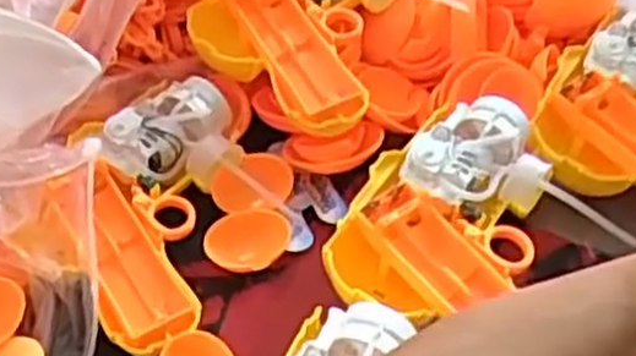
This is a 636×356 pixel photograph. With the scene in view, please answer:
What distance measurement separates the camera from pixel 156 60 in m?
0.55

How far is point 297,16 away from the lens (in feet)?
1.73

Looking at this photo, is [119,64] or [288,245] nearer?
[288,245]

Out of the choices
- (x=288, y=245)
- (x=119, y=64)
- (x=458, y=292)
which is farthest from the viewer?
(x=119, y=64)

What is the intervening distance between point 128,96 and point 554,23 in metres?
0.25

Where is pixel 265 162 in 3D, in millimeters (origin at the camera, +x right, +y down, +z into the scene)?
(-28, -9, 508)

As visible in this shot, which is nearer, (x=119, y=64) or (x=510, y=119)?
(x=510, y=119)

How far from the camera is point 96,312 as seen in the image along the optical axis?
443mm

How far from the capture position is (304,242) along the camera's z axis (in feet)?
1.61

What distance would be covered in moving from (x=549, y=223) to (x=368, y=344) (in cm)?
13.6

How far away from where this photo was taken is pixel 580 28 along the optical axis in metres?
0.56

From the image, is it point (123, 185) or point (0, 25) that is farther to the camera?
point (123, 185)

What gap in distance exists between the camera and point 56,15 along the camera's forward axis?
47.7cm

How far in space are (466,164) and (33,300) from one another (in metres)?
0.22

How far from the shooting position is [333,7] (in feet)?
1.73

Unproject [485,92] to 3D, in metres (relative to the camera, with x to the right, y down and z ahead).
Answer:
(0.091, -0.047, 0.517)

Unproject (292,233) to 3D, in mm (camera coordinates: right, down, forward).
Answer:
(-13, 28, 490)

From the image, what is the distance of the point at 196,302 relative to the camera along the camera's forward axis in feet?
1.47

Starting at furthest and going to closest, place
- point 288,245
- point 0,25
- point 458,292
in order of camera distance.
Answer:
point 288,245 > point 458,292 > point 0,25

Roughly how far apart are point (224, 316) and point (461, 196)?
0.423 ft

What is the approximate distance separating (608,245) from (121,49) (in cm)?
28.6

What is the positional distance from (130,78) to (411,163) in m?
0.17

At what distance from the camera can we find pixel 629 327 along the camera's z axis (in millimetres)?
323
